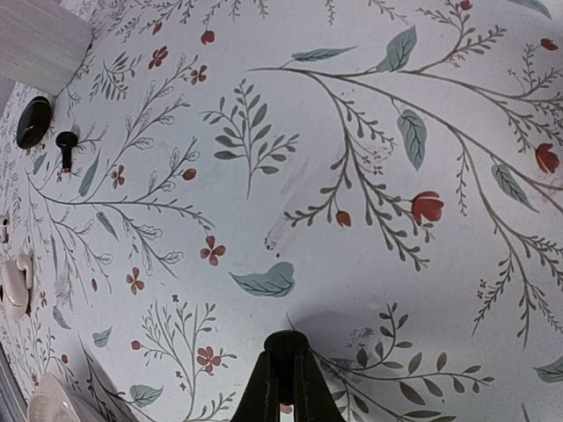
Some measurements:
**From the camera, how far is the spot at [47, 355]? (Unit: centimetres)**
18.0 centimetres.

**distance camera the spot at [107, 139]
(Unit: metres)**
About 0.170 metres from the camera.

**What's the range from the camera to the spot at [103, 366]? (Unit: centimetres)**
Its depth is about 14.8 centimetres.

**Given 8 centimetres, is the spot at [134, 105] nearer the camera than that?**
No

